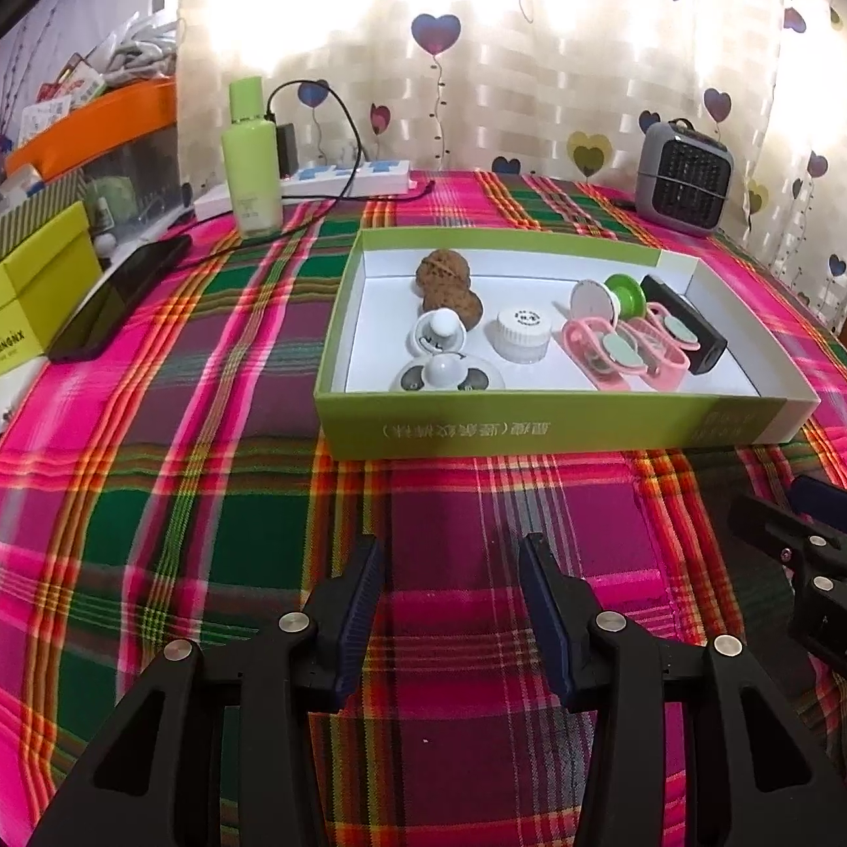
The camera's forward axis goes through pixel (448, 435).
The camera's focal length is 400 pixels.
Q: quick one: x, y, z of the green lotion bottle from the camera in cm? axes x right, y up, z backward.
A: (-16.2, 24.3, -22.5)
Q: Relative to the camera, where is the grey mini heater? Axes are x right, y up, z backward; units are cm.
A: (25.8, 30.3, -30.9)
